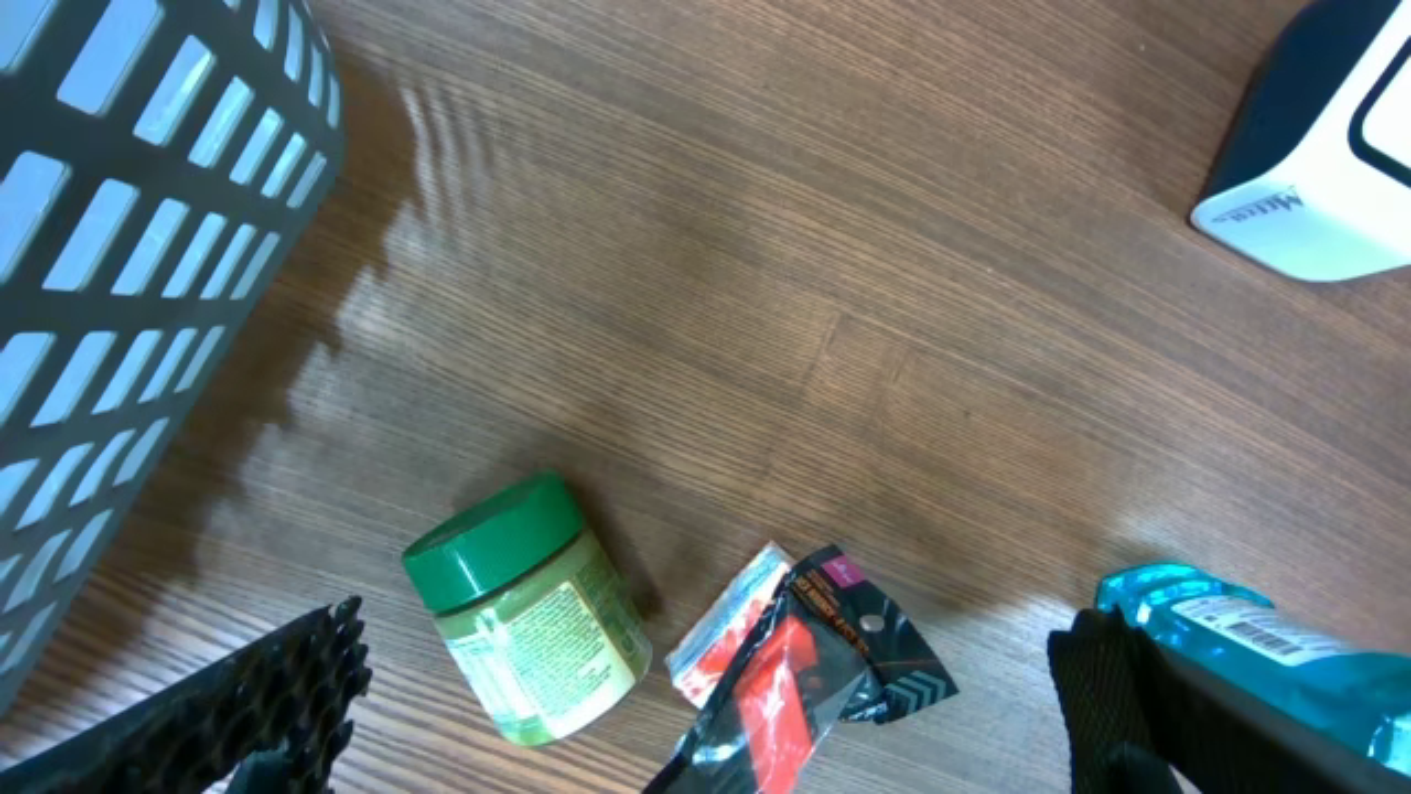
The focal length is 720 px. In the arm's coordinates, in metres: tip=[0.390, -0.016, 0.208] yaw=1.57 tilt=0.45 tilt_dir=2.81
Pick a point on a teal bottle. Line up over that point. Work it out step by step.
Teal bottle: pixel (1334, 684)
Spot straight below the gripper: (625, 458)
Error right in the picture ≈ 0.221 m
Error up in the picture ≈ -0.061 m
Picture right, in the arm's axes = (cos(yaw), sin(yaw)) = (cos(1.57), sin(1.57)) = (0.001, 1.000)
Picture up, in the arm's axes = (-sin(yaw), cos(yaw)) = (-1.000, 0.001)
Move = error right × picture right + error up × picture up = 0.221 × (0.001, 1.000) + (-0.061) × (-1.000, 0.001) = (0.061, 0.221) m
New position = tip + move = (0.390, -0.016) + (0.061, 0.221) = (0.451, 0.205) m
Length of the move = √(0.061² + 0.221²) = 0.229 m
Lined up before the move (within 0.02 m)? 0.229 ≥ 0.02, so no
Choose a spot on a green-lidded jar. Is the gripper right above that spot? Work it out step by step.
Green-lidded jar: pixel (516, 583)
Spot straight below the gripper: (625, 458)
Error right in the picture ≈ -0.040 m
Error up in the picture ≈ -0.035 m
Picture right, in the arm's axes = (cos(yaw), sin(yaw)) = (cos(1.57), sin(1.57)) = (0.001, 1.000)
Picture up, in the arm's axes = (-sin(yaw), cos(yaw)) = (-1.000, 0.001)
Move = error right × picture right + error up × picture up = -0.040 × (0.001, 1.000) + (-0.035) × (-1.000, 0.001) = (0.035, -0.040) m
New position = tip + move = (0.390, -0.016) + (0.035, -0.040) = (0.425, -0.056) m
Length of the move = √(0.035² + (-0.040)²) = 0.053 m
Lined up (within 0.02 m)? 0.053 ≥ 0.02, so no
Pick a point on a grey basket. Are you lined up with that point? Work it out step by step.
Grey basket: pixel (173, 133)
Spot straight below the gripper: (625, 458)
Error right in the picture ≈ -0.107 m
Error up in the picture ≈ 0.089 m
Picture right, in the arm's axes = (cos(yaw), sin(yaw)) = (cos(1.57), sin(1.57)) = (0.001, 1.000)
Picture up, in the arm's axes = (-sin(yaw), cos(yaw)) = (-1.000, 0.001)
Move = error right × picture right + error up × picture up = -0.107 × (0.001, 1.000) + 0.089 × (-1.000, 0.001) = (-0.089, -0.107) m
New position = tip + move = (0.390, -0.016) + (-0.089, -0.107) = (0.301, -0.123) m
Length of the move = √((-0.089)² + (-0.107)²) = 0.139 m
Lined up (within 0.02 m)? 0.139 ≥ 0.02, so no
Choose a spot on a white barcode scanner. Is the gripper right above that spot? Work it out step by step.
White barcode scanner: pixel (1306, 201)
Spot straight below the gripper: (625, 458)
Error right in the picture ≈ 0.285 m
Error up in the picture ≈ 0.113 m
Picture right, in the arm's axes = (cos(yaw), sin(yaw)) = (cos(1.57), sin(1.57)) = (0.001, 1.000)
Picture up, in the arm's axes = (-sin(yaw), cos(yaw)) = (-1.000, 0.001)
Move = error right × picture right + error up × picture up = 0.285 × (0.001, 1.000) + 0.113 × (-1.000, 0.001) = (-0.113, 0.285) m
New position = tip + move = (0.390, -0.016) + (-0.113, 0.285) = (0.277, 0.269) m
Length of the move = √((-0.113)² + 0.285²) = 0.307 m
Lined up (within 0.02 m)? 0.307 ≥ 0.02, so no
